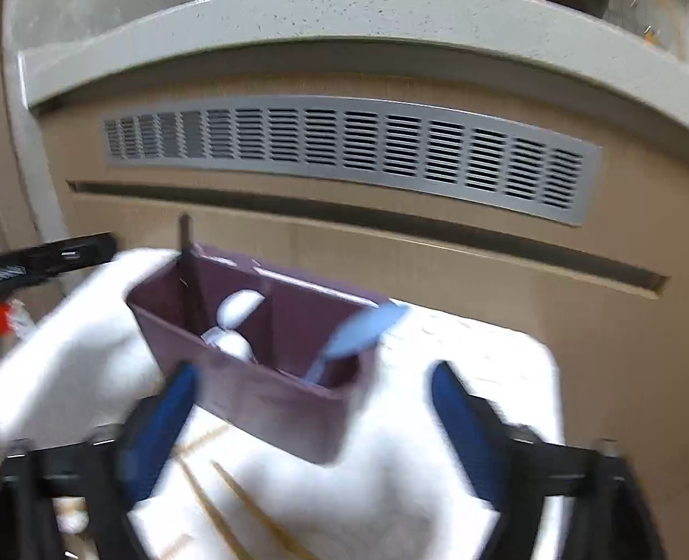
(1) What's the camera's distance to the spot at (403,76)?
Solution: 24.6 cm
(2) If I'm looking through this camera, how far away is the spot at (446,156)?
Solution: 27.4 cm
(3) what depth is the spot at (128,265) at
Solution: 42.2 cm
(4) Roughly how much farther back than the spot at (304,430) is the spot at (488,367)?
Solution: 10.6 cm
